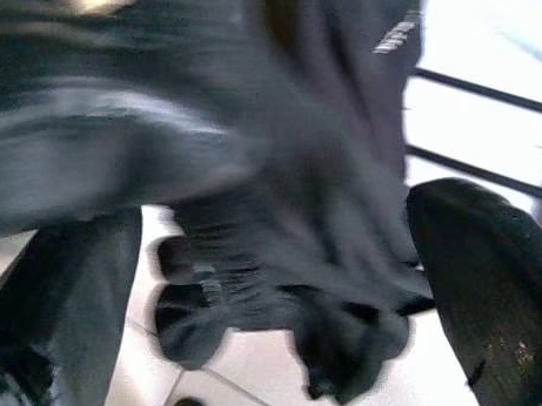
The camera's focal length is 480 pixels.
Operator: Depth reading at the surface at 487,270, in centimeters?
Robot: 7.5 cm
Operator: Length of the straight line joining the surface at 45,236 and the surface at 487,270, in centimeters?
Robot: 6.9 cm
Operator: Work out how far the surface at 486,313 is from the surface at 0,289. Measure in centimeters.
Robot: 7.2 cm
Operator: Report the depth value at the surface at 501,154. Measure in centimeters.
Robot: 78.4 cm
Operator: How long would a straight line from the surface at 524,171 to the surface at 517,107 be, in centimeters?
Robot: 11.9 cm
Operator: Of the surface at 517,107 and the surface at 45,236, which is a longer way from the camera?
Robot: the surface at 517,107
